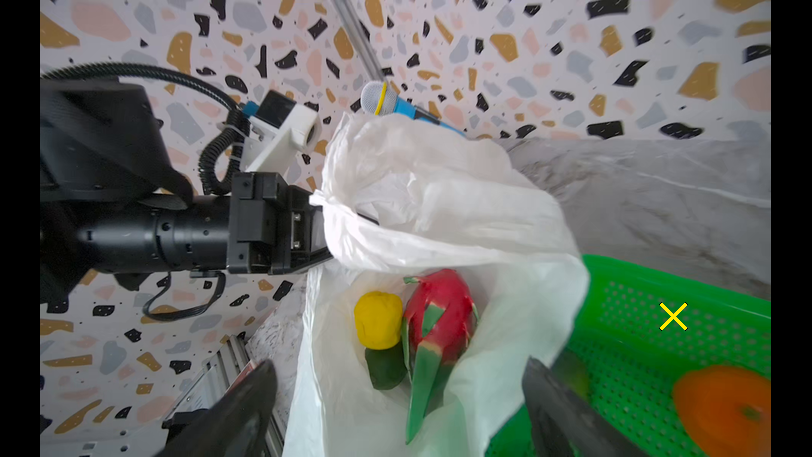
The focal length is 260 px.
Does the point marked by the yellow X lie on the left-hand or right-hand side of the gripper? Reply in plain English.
Going by the photo, right.
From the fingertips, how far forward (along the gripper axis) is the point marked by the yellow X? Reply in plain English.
4.4 inches along the approach axis.
